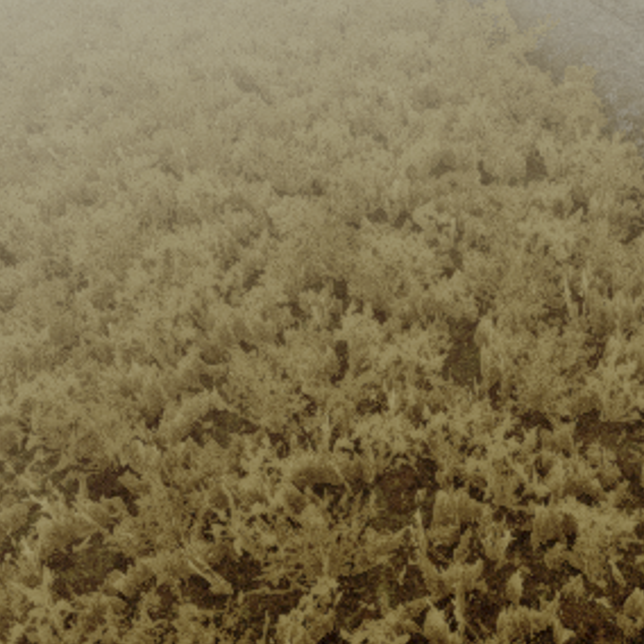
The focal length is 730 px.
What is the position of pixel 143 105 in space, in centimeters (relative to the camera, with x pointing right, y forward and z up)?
(-222, 928, 278)

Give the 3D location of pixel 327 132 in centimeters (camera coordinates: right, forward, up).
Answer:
(8, 785, 211)

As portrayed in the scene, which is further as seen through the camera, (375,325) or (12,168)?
(12,168)

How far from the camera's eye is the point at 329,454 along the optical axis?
533 cm

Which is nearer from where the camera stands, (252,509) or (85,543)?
(252,509)

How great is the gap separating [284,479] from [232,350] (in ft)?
4.26

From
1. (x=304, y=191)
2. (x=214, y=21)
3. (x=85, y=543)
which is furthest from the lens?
(x=214, y=21)

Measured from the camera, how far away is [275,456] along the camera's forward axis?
5.51 metres

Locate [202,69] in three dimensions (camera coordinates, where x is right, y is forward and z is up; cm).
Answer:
(-165, 1015, 359)

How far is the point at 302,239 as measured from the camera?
692 cm

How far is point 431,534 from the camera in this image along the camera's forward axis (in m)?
5.05

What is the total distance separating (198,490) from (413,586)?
168 centimetres

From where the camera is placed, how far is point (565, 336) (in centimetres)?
571

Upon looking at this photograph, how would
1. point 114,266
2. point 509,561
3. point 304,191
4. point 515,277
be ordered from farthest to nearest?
point 304,191
point 114,266
point 515,277
point 509,561

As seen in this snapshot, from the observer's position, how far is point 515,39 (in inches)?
344

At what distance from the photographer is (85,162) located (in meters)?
9.00

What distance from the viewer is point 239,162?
8.74 meters

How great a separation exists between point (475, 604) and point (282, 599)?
4.05ft

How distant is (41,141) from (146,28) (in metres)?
2.87

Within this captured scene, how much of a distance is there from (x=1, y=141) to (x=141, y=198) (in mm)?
3105

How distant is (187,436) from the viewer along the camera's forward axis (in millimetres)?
6117

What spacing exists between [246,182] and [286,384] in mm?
2962

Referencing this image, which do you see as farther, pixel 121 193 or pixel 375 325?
pixel 121 193
